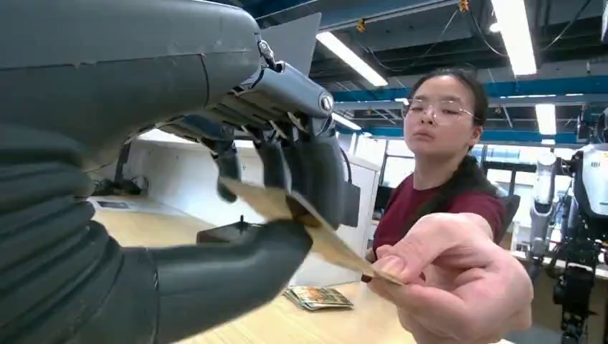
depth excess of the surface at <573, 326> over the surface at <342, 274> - 0.93 m.
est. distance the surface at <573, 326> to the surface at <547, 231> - 0.47 m.
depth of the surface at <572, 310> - 1.54 m.
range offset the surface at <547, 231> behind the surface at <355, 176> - 1.11 m.
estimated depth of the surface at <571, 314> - 1.54 m.
